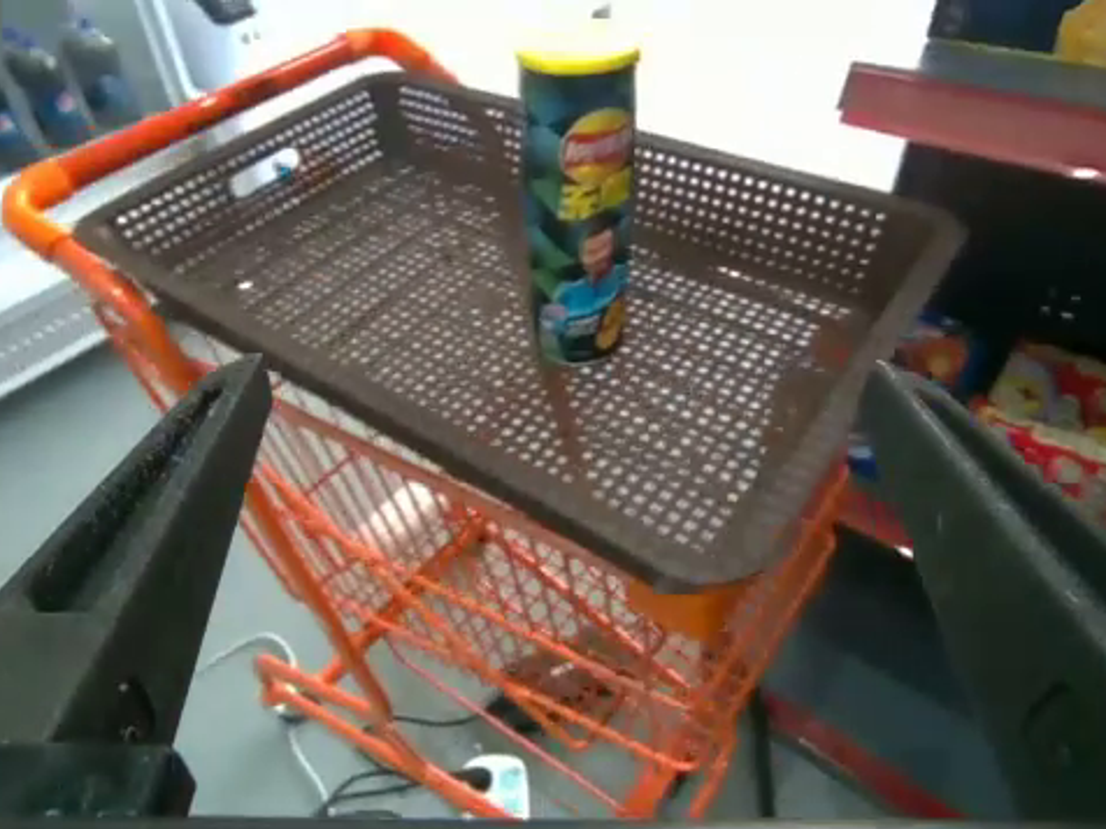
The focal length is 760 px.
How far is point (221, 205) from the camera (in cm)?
63.8
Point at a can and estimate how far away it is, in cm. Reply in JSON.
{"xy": [579, 66], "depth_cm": 38.2}
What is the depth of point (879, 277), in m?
0.531
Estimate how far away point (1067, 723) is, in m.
0.081
